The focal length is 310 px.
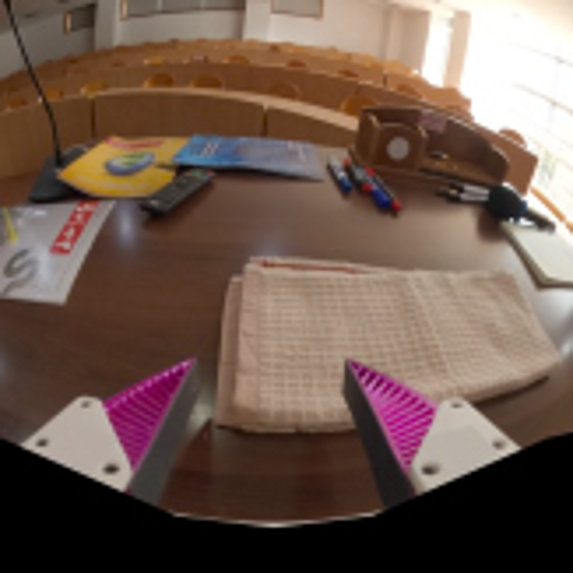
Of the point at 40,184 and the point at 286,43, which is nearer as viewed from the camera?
the point at 40,184

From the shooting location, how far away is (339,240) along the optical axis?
1.312 ft

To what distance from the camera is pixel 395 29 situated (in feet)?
15.515

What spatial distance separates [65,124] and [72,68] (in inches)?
110.02

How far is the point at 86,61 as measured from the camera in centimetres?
332.6

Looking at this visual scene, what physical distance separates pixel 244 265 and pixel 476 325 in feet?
0.889

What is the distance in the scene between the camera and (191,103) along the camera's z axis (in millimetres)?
1835

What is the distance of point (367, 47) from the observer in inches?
203.03

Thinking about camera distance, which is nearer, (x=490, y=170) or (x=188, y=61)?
(x=490, y=170)

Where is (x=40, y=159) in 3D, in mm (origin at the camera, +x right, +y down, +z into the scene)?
(-2488, -1183, 2135)

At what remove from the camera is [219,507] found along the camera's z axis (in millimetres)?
165

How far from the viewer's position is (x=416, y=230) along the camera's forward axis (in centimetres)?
44.6

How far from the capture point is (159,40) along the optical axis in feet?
15.426

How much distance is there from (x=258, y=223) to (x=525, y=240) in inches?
20.41

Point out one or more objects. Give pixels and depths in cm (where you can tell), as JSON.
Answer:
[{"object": "microphone stand", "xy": [22, 50]}, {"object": "brown bag", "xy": [437, 145], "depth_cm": 65.8}, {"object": "beige waffle-textured towel", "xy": [374, 335], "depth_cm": 27.1}, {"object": "dark wooden table", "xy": [93, 342], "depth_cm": 24.0}]

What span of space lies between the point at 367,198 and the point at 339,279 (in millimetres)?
244

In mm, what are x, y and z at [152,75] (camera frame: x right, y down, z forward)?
(-1520, -2351, 2635)
